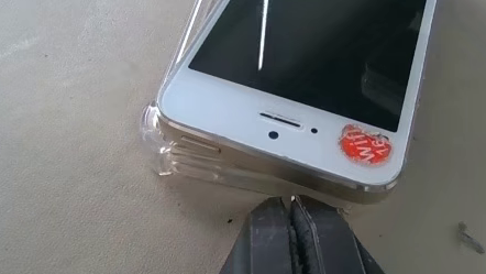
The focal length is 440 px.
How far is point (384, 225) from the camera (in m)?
0.104
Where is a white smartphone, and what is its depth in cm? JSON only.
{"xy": [283, 85], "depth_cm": 10.5}
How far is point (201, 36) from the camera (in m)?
0.113
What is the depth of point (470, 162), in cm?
11.5
